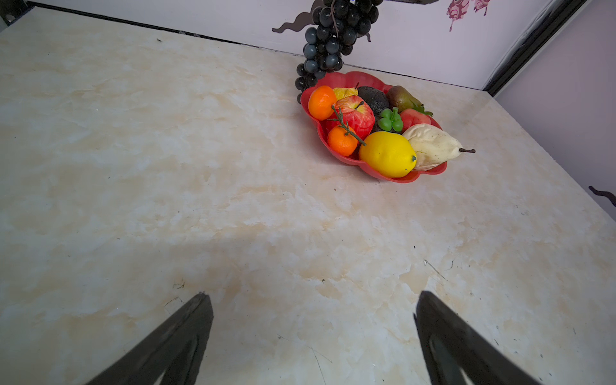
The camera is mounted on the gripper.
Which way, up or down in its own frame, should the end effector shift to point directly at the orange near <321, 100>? up
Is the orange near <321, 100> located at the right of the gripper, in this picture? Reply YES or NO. YES
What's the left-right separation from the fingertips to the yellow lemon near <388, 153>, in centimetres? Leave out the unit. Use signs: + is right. 10.1
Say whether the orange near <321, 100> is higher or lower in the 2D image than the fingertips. higher
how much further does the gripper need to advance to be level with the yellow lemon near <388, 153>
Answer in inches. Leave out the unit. 8.1
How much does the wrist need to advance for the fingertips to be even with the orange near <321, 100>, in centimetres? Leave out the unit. 24.7
